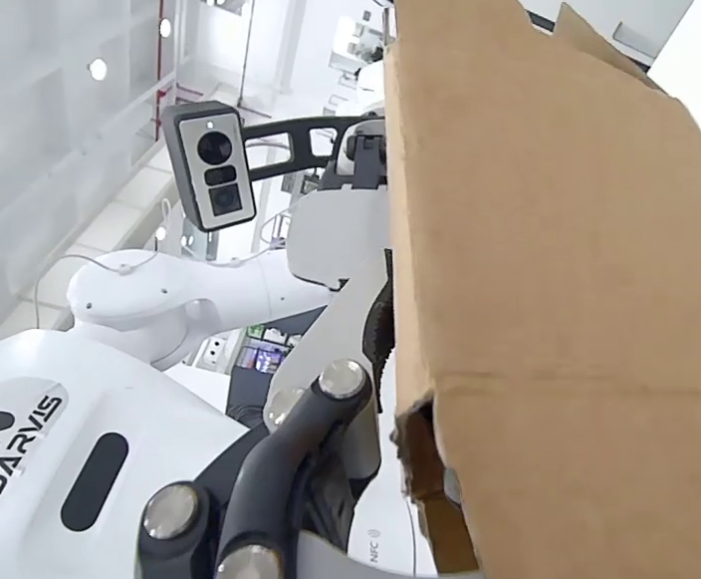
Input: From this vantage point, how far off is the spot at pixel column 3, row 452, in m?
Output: The depth is 0.34m.
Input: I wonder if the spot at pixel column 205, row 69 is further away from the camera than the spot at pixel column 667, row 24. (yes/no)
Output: Yes.
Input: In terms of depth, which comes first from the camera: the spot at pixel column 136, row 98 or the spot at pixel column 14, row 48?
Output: The nearer one is the spot at pixel column 14, row 48.
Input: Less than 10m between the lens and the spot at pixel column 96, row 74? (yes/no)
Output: Yes.
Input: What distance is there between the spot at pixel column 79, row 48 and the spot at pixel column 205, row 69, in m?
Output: That's roughly 1.80m.
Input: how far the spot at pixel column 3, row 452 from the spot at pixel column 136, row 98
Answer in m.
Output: Close to 6.32m.
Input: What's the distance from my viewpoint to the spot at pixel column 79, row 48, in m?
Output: The spot at pixel column 79, row 48 sits about 4.97m away.
